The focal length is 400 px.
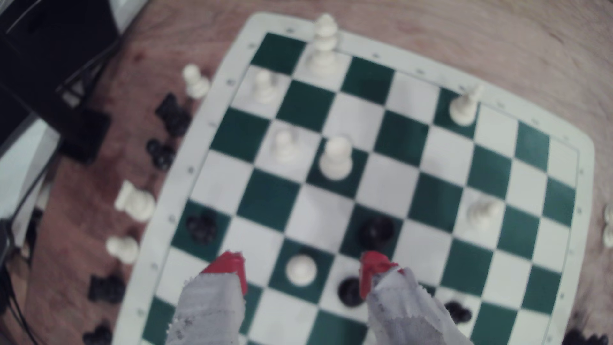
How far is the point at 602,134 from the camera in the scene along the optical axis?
0.971 feet

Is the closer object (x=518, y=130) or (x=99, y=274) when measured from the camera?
(x=99, y=274)

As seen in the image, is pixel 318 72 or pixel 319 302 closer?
pixel 319 302

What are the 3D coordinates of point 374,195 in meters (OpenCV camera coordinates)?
(0.036, 0.010, 0.272)

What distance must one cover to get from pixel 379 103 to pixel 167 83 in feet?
0.56

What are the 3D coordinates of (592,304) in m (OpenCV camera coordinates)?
(0.244, 0.112, 0.252)

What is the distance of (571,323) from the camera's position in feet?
0.81

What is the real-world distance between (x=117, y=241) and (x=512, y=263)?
286mm

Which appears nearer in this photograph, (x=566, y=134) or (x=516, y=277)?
(x=516, y=277)

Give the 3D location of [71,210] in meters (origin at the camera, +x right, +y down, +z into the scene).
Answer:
(-0.206, 0.024, 0.259)

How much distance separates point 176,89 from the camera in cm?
29.0

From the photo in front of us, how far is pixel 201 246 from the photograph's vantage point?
0.26m

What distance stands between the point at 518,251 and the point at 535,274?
2.6 centimetres

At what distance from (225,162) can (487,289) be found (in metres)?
0.21

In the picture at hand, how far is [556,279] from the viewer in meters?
0.26

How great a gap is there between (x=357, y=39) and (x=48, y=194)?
12.08 inches

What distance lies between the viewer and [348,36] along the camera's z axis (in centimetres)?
30.8

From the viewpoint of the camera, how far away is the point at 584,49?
32.5 centimetres

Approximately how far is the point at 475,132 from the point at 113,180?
286 mm

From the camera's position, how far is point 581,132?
0.29 metres

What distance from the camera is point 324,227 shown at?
26.5 centimetres
